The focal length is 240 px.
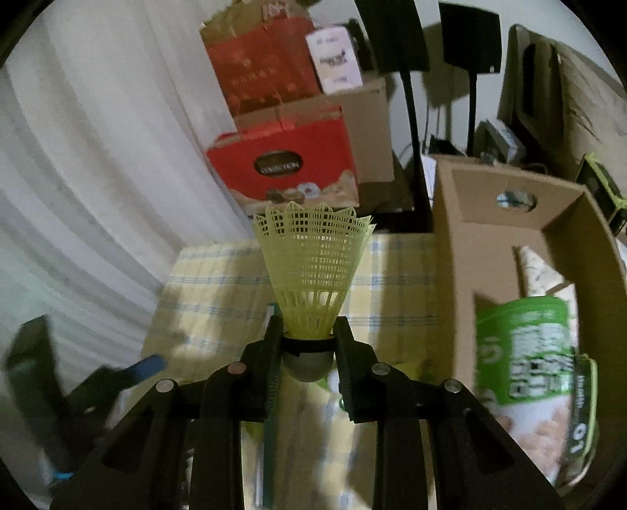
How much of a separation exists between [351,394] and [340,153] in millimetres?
470

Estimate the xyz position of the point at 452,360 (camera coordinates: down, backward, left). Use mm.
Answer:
(60, -116, -84)

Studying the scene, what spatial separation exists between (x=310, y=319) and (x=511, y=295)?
23.3 cm

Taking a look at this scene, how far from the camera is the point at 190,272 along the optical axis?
333 mm

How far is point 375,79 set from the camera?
43.5 cm

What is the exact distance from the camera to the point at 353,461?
159 mm

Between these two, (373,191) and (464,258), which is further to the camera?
(373,191)

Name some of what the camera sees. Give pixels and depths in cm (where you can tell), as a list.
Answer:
- yellow mesh shuttlecock (312, 267)
- open cardboard box (463, 243): 15.0 cm
- green-and-white packet (537, 353)
- checked tablecloth (204, 298): 29.7 cm

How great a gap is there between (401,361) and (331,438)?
99mm

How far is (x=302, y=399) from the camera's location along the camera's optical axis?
20.4 cm

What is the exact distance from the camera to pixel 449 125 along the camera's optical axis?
2.266 feet

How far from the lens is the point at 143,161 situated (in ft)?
0.97

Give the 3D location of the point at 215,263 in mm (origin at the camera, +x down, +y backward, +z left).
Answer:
(6, -326, 137)

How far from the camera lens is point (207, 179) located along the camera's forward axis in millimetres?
412

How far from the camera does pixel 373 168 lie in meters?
0.55

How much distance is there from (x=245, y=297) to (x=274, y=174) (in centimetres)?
32.9

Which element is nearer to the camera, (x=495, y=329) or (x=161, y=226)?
(x=495, y=329)

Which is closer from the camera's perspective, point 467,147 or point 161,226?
point 161,226
